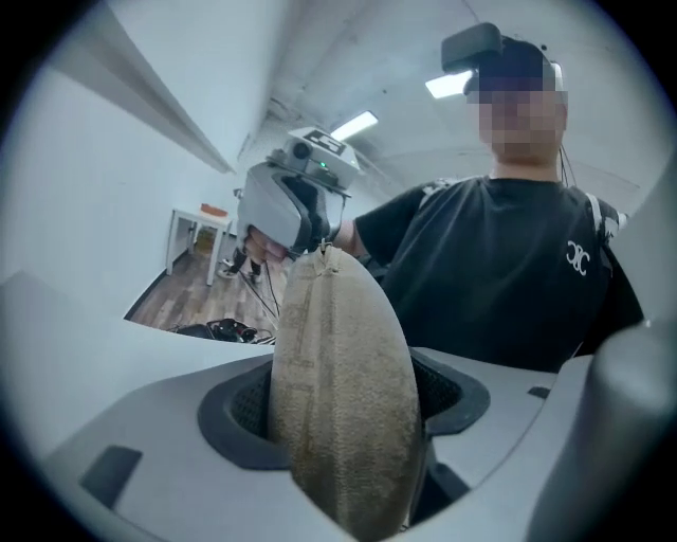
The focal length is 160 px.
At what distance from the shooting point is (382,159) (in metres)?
3.429

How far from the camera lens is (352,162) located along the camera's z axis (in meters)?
0.157

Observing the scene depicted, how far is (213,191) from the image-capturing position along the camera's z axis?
7.272 ft

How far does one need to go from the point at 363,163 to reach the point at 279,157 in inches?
179.41

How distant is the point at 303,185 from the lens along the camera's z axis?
0.142 metres

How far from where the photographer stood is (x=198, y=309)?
123.4cm

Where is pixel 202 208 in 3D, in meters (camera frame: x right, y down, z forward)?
(-1.750, -0.784, 1.520)

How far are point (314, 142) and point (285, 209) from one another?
0.105 metres

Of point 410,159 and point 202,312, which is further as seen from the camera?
point 410,159

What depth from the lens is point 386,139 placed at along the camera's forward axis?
2.741 m

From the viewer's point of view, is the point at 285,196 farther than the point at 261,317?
No

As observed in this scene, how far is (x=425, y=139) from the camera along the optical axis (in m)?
2.248

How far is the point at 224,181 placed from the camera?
8.676 feet

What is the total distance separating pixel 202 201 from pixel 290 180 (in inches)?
117.16

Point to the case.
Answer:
[339,392]

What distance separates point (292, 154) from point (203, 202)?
118.87 inches

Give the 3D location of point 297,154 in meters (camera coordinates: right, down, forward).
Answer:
(-0.046, -0.116, 0.134)

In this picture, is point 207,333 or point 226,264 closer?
point 207,333
